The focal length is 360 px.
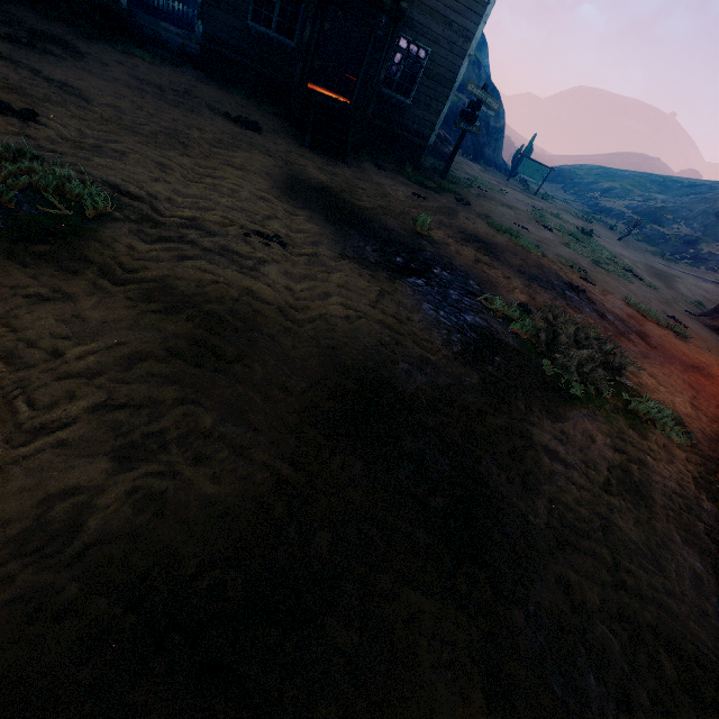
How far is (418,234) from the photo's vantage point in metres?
7.18

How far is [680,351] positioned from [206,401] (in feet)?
33.8

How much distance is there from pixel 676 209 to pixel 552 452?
2018 inches

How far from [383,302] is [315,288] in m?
0.83

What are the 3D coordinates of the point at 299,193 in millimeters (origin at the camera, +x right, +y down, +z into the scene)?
(-1055, -2910, 6312)

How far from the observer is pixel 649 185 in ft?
174

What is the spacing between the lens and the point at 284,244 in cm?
436

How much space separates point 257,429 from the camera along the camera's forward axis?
7.62 ft

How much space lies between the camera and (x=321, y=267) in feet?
14.1

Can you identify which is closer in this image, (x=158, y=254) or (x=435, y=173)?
(x=158, y=254)

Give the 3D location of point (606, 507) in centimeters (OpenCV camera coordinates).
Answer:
(210, 126, 305)

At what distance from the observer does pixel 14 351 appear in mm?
2082

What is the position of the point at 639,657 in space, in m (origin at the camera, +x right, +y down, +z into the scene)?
(1.66, 1.76, 2.12)

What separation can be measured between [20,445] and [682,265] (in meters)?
39.0

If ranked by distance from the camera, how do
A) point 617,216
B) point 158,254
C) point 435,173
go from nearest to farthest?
1. point 158,254
2. point 435,173
3. point 617,216

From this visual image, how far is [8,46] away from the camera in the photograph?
6.41m

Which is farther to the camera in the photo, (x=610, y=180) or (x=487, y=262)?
(x=610, y=180)

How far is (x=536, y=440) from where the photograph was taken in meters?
3.33

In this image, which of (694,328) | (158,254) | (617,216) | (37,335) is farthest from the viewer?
(617,216)

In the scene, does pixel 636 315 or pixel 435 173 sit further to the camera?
pixel 435 173

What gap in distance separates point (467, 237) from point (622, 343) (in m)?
4.00

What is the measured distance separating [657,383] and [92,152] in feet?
29.2

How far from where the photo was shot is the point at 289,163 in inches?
300
